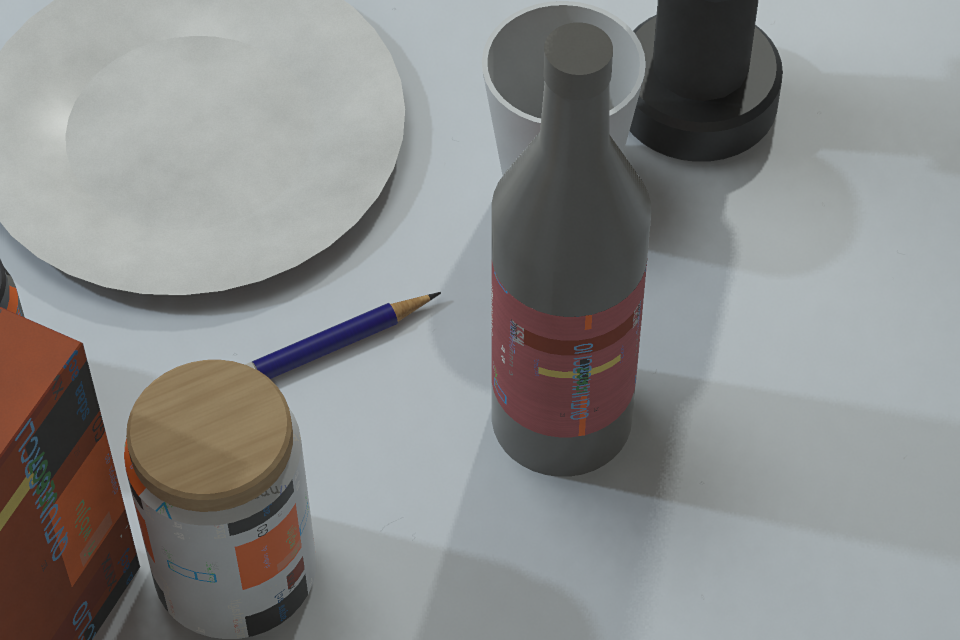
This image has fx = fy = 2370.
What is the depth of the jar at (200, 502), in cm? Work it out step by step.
Actual size ≈ 8.2 cm
Edge pixels: (136, 513), (306, 485)
Size in the image = √((306 − 136)² + (513 − 485)²) = 172 px
Distance = focal length × actual size ÷ size in the image = 2370 × 8.2 ÷ 172 = 113.0 cm
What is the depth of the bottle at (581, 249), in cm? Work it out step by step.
Actual size ≈ 7.4 cm
Edge pixels: (491, 249), (647, 249)
Size in the image = 647 − 491 = 156 px
Distance = focal length × actual size ÷ size in the image = 2370 × 7.4 ÷ 156 = 112.4 cm
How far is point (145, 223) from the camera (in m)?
1.35
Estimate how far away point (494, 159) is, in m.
1.38
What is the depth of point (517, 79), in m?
1.33
